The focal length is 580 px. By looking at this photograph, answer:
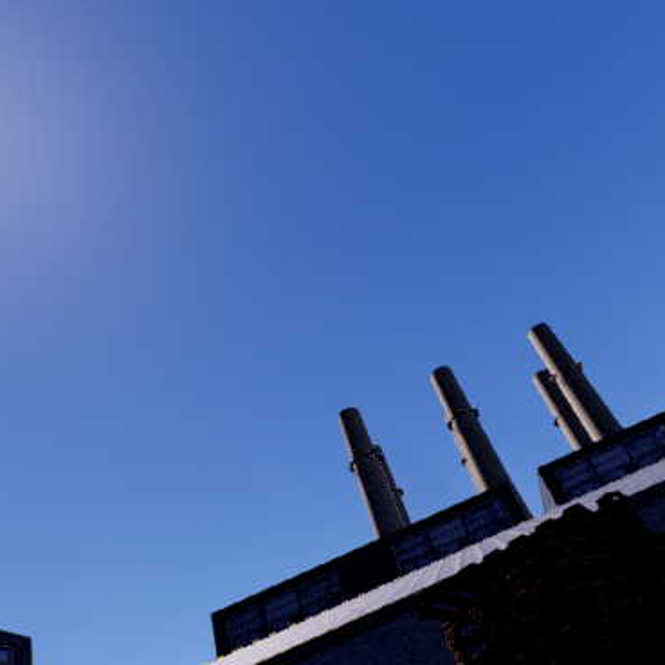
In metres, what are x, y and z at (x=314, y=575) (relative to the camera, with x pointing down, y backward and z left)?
(8.24, -18.74, 0.53)

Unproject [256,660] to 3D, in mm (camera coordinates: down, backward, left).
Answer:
(5583, -9416, 1243)

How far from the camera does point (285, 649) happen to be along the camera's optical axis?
29.5 ft

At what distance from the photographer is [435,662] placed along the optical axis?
13049mm

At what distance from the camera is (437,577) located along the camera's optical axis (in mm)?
9536

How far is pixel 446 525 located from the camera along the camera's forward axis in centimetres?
1833

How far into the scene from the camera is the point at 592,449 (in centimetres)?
1800

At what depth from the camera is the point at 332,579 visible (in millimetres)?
18575

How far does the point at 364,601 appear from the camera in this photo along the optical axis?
470 inches

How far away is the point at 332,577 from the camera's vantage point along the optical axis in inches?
733

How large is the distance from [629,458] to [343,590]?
10.4 meters

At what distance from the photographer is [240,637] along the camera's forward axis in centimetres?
1846

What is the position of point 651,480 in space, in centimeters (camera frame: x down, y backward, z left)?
(269, -939, -578)
